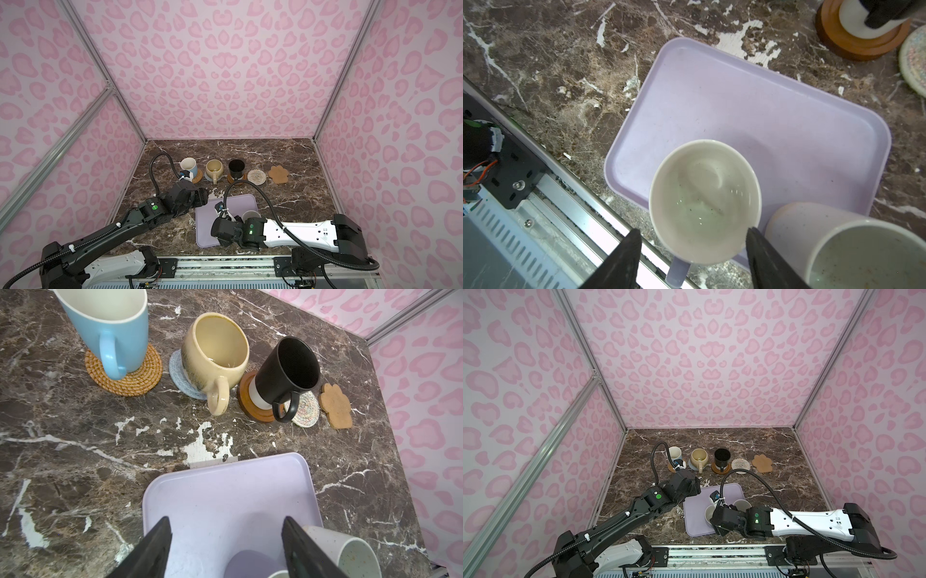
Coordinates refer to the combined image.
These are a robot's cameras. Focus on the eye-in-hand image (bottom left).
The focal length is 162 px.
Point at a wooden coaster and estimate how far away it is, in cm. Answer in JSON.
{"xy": [246, 401], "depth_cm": 32.2}
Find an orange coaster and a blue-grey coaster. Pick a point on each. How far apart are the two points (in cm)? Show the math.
Orange coaster: at (140, 381), depth ≈ 26.0 cm
Blue-grey coaster: at (177, 375), depth ≈ 28.6 cm
Offset across the image ≈ 5.4 cm
Depth offset = 28.6 - 26.0 = 2.6 cm
Total distance = sqrt(offset across the image^2 + depth offset^2) = sqrt(5.4^2 + 2.6^2) = 6.0 cm
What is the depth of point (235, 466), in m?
0.286
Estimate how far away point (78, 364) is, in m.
0.239
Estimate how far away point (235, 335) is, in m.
0.253
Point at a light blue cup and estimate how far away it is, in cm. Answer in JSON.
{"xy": [107, 326], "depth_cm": 16.2}
